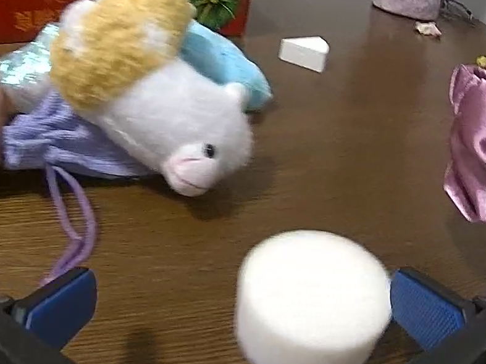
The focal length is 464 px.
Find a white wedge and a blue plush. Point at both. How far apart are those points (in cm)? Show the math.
White wedge: pixel (305, 51), depth: about 41.3 cm
Blue plush: pixel (229, 61), depth: about 31.6 cm
Gap in the image plane: about 7.3 cm
Depth gap = 41.3 - 31.6 = 9.7 cm
Total distance = sqrt(gap in the image plane^2 + depth gap^2) = sqrt(7.3^2 + 9.7^2) = 12.1 cm
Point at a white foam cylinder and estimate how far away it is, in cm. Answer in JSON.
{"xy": [312, 322], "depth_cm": 14.9}
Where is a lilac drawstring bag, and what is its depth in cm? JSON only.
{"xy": [61, 148], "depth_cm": 23.3}
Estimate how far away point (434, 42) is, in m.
0.553
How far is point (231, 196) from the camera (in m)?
0.254
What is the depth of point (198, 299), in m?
0.192
